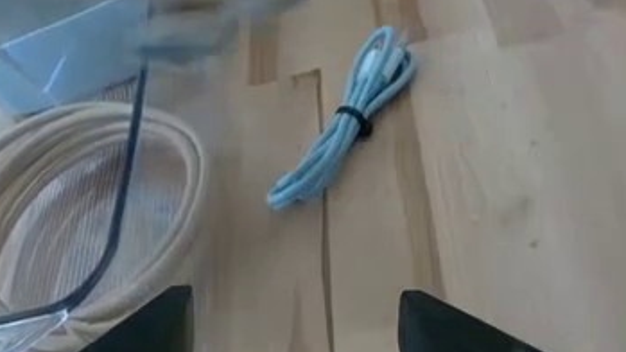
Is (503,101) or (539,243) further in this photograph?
(503,101)

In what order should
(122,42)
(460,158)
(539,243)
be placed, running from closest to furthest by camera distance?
(539,243) → (460,158) → (122,42)

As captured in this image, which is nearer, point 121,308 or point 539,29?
point 121,308

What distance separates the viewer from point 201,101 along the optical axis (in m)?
0.33

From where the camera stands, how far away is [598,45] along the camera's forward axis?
0.27 meters

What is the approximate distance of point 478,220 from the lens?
0.770 ft

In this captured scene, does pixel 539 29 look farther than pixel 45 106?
No

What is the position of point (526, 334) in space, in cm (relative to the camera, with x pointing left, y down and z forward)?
(-7.1, 5.4, 20.3)

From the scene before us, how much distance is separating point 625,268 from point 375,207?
0.302 feet

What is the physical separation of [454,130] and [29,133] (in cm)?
21.8

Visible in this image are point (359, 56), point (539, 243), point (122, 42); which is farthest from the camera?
point (122, 42)

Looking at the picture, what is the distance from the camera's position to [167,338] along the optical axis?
81mm

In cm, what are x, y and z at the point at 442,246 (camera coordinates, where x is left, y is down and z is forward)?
(-4.9, 2.8, 23.1)

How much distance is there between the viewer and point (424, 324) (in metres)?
0.09

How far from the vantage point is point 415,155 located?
0.863 ft

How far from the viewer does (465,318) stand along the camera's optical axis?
94mm

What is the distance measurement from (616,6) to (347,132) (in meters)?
0.13

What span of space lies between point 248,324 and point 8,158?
0.17m

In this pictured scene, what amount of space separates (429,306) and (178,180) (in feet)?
0.70

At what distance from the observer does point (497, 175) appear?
9.65 inches

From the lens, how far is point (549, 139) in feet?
0.82

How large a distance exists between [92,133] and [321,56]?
13.1cm

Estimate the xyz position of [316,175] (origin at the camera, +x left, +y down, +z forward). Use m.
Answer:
(-0.001, 0.000, 0.258)
